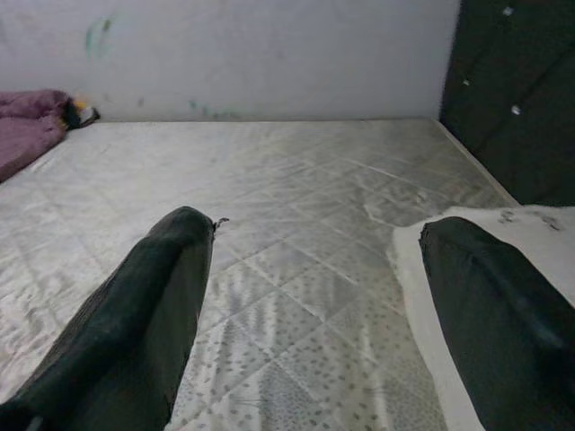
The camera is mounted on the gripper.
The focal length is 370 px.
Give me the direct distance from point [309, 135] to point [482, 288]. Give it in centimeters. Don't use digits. one hundred eleven centimetres
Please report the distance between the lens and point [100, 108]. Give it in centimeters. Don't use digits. one hundred twenty-nine centimetres
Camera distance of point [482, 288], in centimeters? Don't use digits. seven centimetres
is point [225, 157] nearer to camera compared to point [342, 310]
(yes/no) no
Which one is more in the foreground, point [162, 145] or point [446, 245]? point [446, 245]
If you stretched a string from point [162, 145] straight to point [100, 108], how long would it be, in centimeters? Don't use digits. thirty-eight centimetres
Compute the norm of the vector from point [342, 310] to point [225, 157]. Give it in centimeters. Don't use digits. sixty-one centimetres
